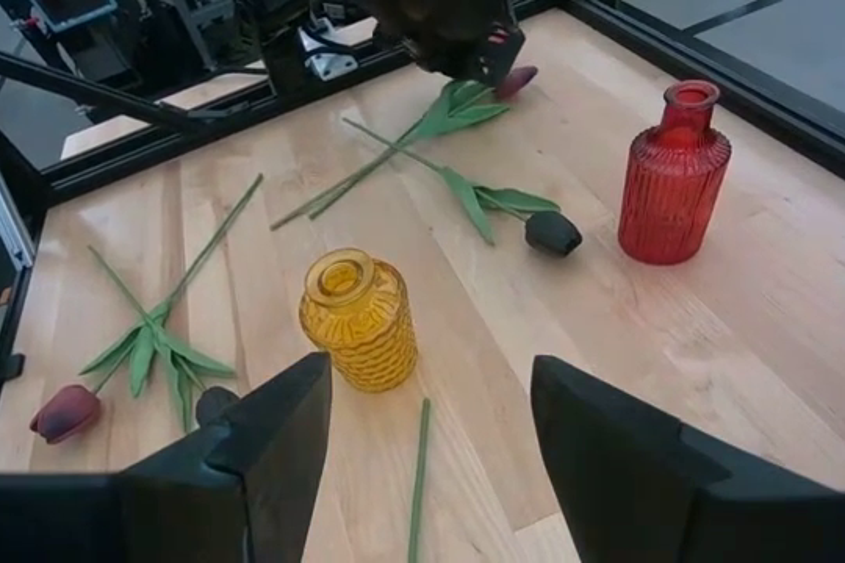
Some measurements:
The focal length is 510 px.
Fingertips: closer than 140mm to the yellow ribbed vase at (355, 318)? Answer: No
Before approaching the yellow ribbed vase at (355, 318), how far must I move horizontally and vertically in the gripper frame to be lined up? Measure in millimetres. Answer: Left: 30mm / down: 71mm
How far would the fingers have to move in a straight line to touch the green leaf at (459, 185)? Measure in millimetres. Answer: 392mm
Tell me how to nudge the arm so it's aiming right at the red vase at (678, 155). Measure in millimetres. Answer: Right: 171mm / up: 20mm
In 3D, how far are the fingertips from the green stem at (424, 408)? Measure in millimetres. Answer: 252mm
